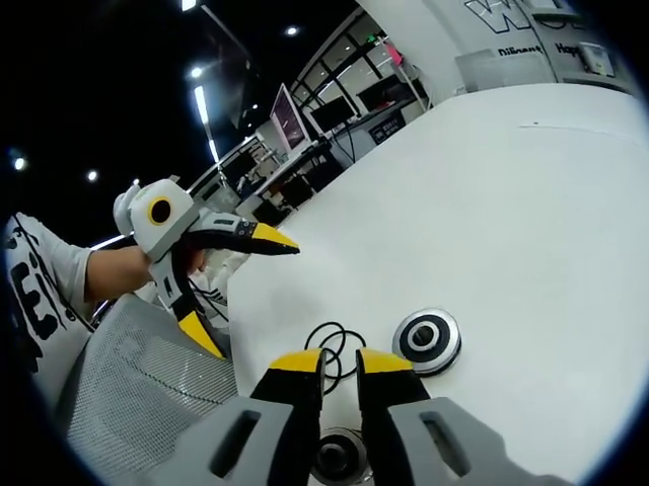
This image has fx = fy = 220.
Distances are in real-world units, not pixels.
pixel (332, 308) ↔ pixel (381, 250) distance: 8.1 centimeters.
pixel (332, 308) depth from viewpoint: 20.5 centimeters.
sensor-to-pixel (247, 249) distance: 20.6 centimeters.
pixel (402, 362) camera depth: 8.5 centimeters.
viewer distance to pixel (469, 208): 18.8 centimeters.
